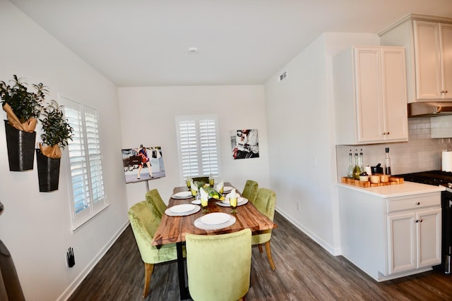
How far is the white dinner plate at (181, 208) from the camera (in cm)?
229.5
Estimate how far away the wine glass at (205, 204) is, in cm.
213.9
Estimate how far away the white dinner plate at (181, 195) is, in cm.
289.9
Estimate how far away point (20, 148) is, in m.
1.59
